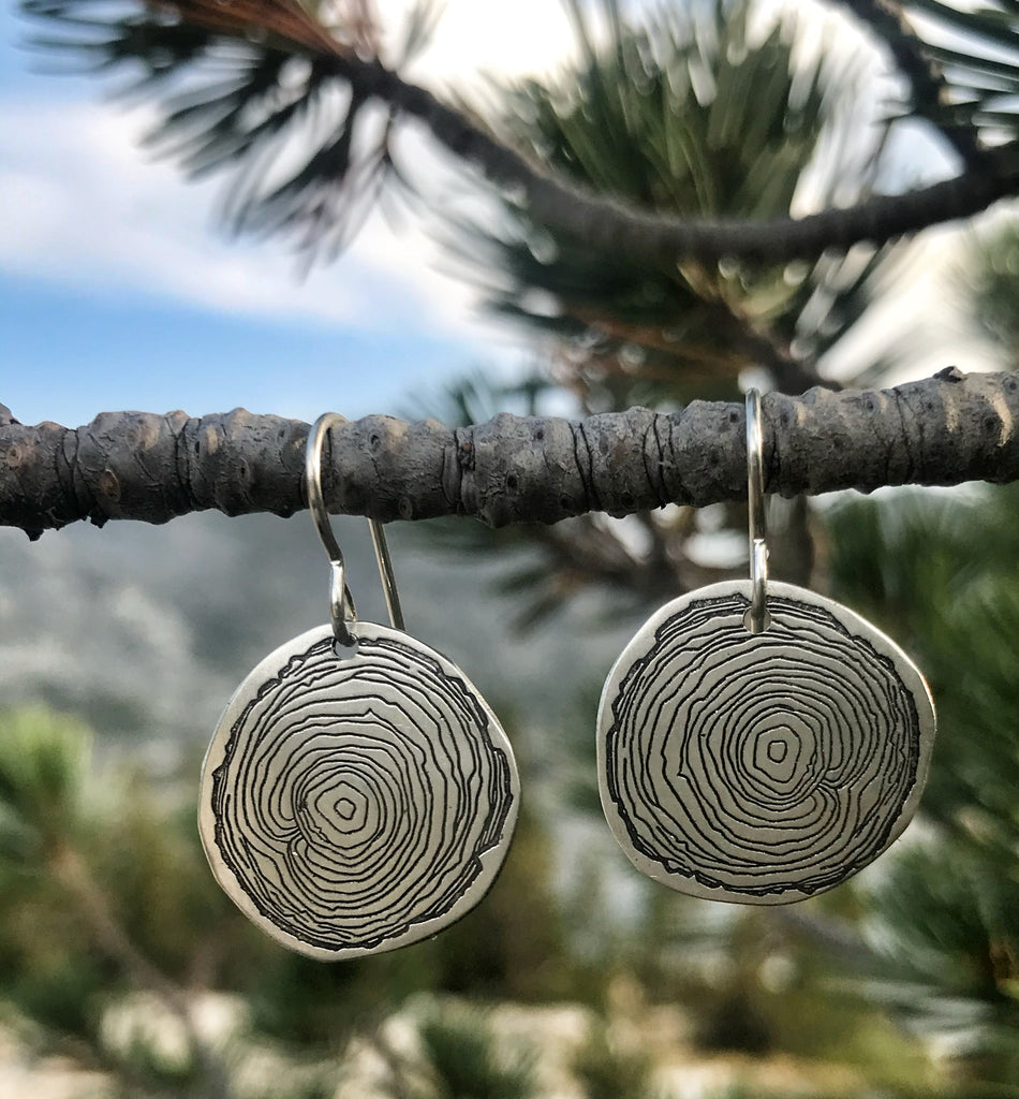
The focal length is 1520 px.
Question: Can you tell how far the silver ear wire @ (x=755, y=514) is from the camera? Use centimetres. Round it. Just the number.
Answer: 9

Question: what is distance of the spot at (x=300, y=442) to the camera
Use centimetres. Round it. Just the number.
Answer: 9

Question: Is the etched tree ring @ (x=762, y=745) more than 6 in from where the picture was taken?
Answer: No.

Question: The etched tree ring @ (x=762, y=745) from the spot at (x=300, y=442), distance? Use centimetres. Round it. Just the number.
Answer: 3

